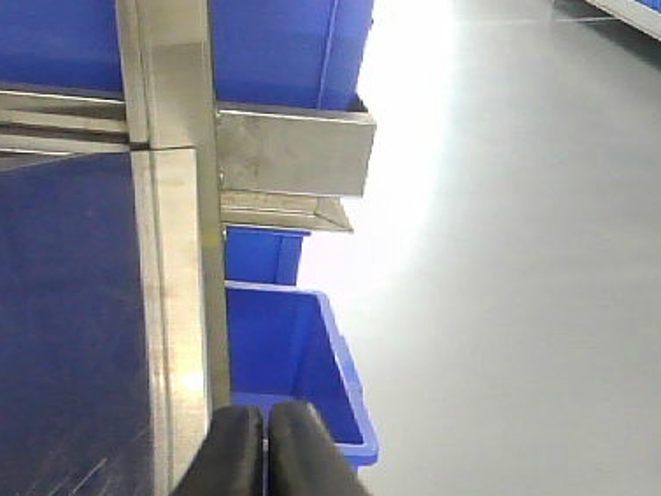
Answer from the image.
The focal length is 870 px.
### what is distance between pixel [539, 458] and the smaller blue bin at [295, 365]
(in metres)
approximately 0.483 metres

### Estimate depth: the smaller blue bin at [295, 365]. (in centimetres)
approximately 130.9 centimetres

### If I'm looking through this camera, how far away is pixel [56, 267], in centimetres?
approximately 47.8 centimetres

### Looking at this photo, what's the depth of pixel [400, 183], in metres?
approximately 2.435 metres

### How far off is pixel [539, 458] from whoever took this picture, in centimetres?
approximately 150.4 centimetres

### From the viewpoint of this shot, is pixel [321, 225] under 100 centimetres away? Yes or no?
yes

